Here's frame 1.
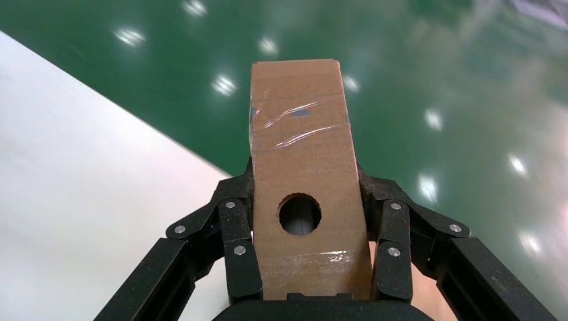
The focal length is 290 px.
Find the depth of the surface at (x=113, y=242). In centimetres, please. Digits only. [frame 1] 60.0
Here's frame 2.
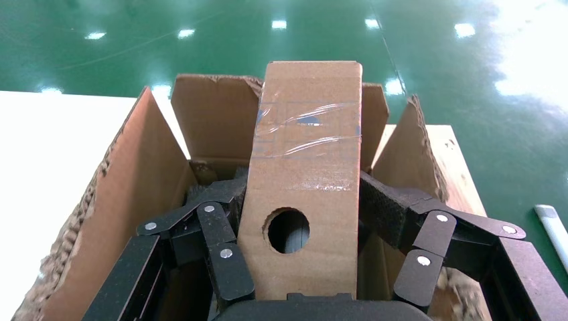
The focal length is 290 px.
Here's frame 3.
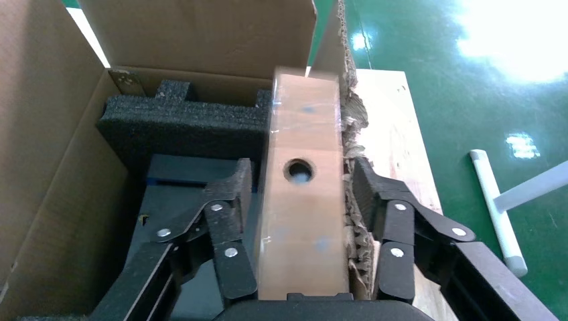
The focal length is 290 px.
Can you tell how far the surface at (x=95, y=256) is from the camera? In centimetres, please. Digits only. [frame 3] 39.9
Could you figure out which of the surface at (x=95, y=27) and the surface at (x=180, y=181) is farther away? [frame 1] surface at (x=95, y=27)
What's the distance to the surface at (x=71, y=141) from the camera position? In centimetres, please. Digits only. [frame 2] 55.1
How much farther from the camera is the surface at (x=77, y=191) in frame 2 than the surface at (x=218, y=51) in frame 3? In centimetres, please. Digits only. 11.1
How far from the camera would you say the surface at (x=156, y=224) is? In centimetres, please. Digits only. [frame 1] 64.7
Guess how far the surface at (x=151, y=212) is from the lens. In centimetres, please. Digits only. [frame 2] 34.8
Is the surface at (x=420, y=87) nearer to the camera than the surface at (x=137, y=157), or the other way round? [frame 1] surface at (x=137, y=157)
